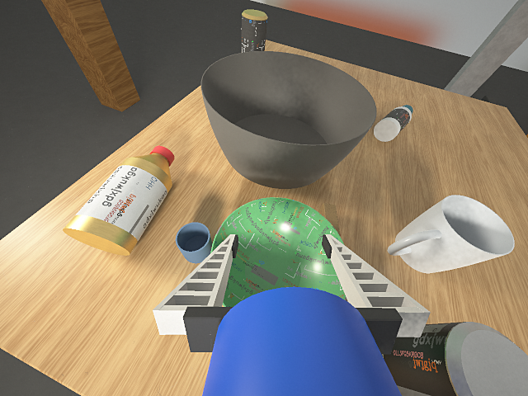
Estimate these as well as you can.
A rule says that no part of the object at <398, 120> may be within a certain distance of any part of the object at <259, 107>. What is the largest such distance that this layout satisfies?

10.3cm

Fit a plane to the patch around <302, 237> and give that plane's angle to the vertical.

45 deg

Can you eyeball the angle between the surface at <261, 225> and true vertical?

43 deg

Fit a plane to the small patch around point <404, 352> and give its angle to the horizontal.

90 deg

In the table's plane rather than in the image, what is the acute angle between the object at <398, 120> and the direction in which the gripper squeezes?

47 deg

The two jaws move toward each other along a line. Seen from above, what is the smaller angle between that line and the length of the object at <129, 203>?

79 deg

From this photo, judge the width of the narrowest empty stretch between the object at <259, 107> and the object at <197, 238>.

9.9cm

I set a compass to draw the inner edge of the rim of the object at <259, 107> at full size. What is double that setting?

24.8cm

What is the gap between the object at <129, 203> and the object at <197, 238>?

4.2cm

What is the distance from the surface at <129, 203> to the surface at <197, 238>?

8.6cm

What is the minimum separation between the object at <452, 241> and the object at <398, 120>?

20.0cm

